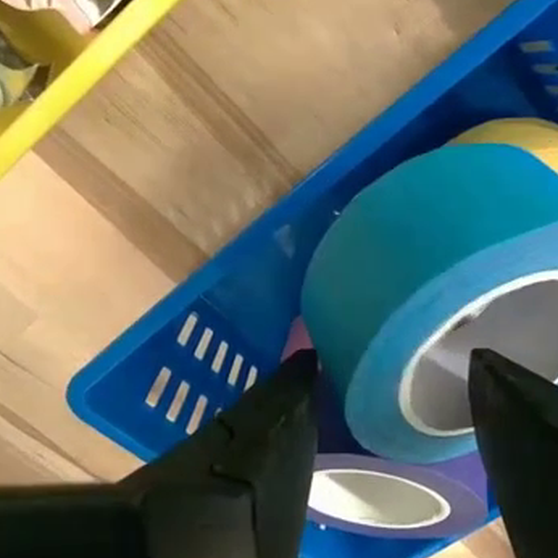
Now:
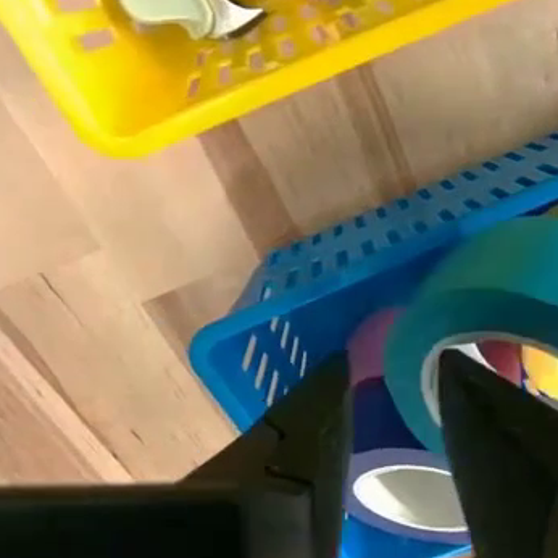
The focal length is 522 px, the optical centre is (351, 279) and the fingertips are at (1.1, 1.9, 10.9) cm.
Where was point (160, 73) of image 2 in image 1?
out of view
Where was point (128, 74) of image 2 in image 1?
out of view
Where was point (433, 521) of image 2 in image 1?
[400, 518]
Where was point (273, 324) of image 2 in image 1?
[183, 337]
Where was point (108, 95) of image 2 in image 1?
out of view
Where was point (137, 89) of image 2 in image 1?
out of view
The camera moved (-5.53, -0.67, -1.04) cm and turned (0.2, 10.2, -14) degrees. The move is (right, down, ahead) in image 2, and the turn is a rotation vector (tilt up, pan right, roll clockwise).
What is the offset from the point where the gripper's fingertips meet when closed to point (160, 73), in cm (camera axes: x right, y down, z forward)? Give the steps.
In image 1: out of view, so can't triangulate
Estimated depth ≈ 10.9 cm
Right of the camera = (x − centre x) × depth / focal length = (160 − 351) × 10.9 / 522 = -4.0 cm
Down from the camera = (y − centre y) × depth / focal length = (73 − 279) × 10.9 / 522 = -4.3 cm
From the fingertips = (right, down, depth) − fingertips = (-4.0, -4.3, 10.9) − (1.1, 1.9, 10.9) = (-5.1, -6.2, 0.0) cm
If I closed now, would that point be between the fingertips? no
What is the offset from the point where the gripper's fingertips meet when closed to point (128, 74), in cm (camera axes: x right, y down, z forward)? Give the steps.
In image 1: out of view, so can't triangulate
Estimated depth ≈ 10.4 cm
Right of the camera = (x − centre x) × depth / focal length = (128 − 351) × 10.4 / 522 = -4.4 cm
Down from the camera = (y − centre y) × depth / focal length = (74 − 279) × 10.4 / 522 = -4.1 cm
From the fingertips = (right, down, depth) − fingertips = (-4.4, -4.1, 10.4) − (1.1, 1.9, 10.9) = (-5.5, -6.0, -0.5) cm
If I closed now, would that point be between the fingertips? no
